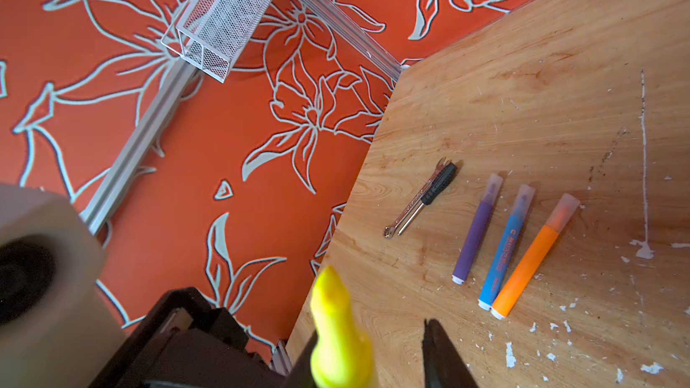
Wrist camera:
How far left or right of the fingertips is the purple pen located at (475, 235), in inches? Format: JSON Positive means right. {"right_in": 4.8}
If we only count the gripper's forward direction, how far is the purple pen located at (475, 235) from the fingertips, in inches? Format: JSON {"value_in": 8.3}
